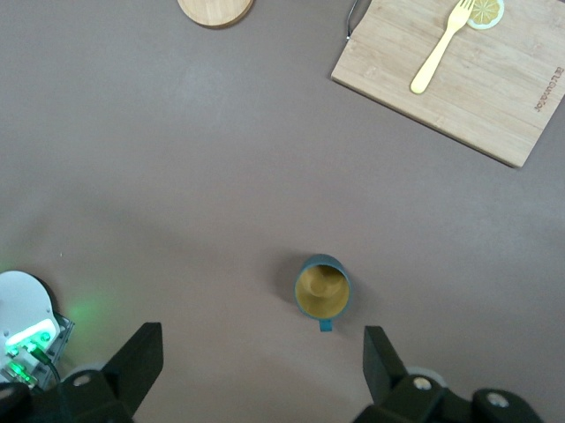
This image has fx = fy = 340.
I wonder if the spot at (23, 386) is further away from the camera than the spot at (153, 177). Write 1 for yes and 0 for no. 0
How far from the camera would you say the spot at (17, 121) is (inches)? 24.6
From where this photo was taken, how far away is the spot at (139, 48) (inches)? 23.3
